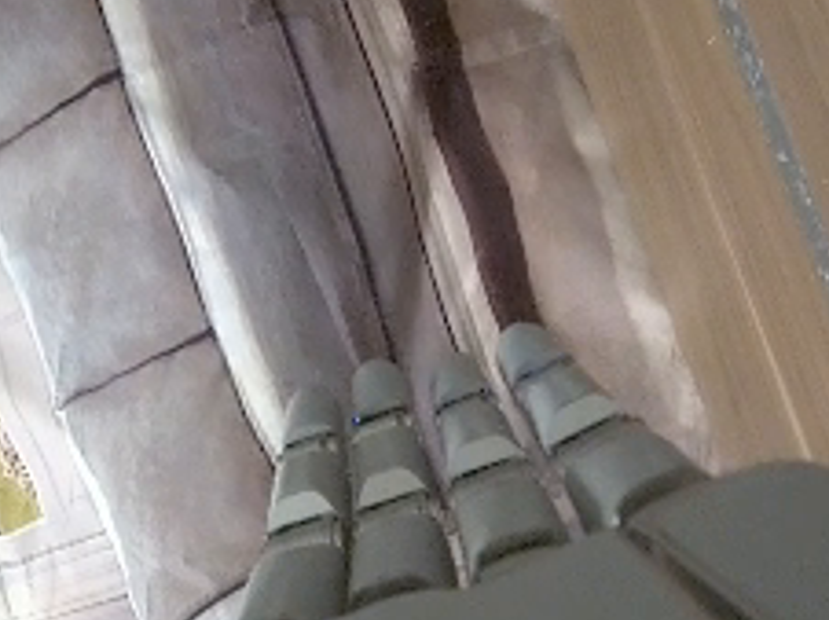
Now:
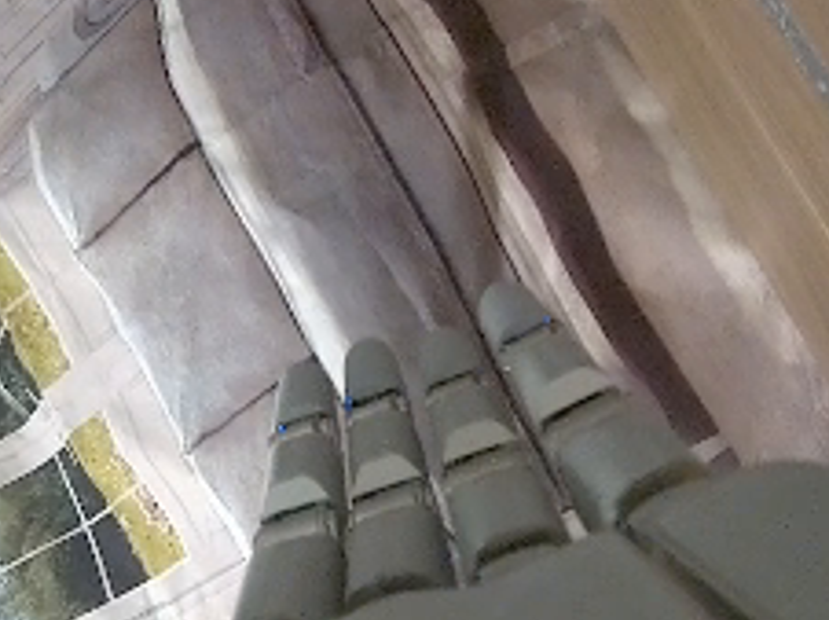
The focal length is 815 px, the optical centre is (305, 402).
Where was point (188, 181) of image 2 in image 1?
[103, 113]
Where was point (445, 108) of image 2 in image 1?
[389, 95]
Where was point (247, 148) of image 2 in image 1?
[173, 90]
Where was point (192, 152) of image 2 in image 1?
[112, 81]
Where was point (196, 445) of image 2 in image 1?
[69, 401]
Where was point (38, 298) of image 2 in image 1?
out of view
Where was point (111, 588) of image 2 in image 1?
out of view
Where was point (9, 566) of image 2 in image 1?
out of view
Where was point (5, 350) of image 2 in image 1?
out of view
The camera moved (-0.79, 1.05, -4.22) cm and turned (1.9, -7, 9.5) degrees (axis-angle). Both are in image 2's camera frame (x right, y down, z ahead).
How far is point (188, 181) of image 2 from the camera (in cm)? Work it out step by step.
Same point in image 1: (103, 113)
Lens distortion: small, but non-square pixels can throw off triangulation
Depth by eye ≈ 66.4 cm
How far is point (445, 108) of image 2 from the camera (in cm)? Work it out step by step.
Same point in image 1: (389, 95)
Lens distortion: small, but non-square pixels can throw off triangulation
Depth by eye ≈ 62.3 cm
